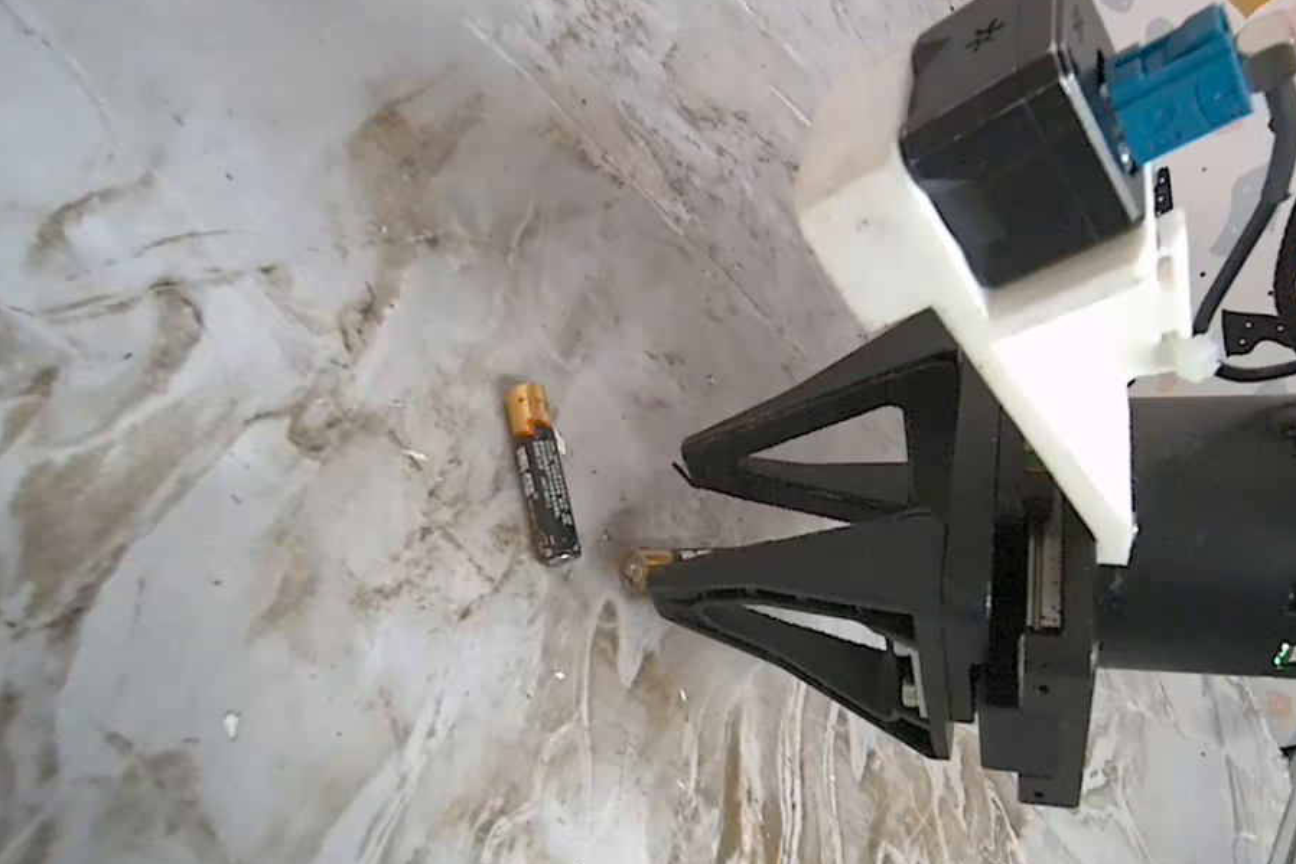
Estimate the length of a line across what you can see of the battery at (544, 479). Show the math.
True size ≈ 4.4 cm
Endpoints: (524, 382), (561, 563)
Size in pixels = √((561 − 524)² + (563 − 382)²) = 185 px
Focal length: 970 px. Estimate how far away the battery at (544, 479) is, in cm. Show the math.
Distance from the camera = focal length × true size ÷ size in pixels = 970 × 4.4 ÷ 185 = 23.1 cm
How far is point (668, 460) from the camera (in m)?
0.286
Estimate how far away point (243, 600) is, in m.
0.186
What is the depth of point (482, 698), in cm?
21.7
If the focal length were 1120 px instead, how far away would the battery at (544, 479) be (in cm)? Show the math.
Distance from the camera = focal length × true size ÷ size in pixels = 1120 × 4.4 ÷ 185 = 26.6 cm
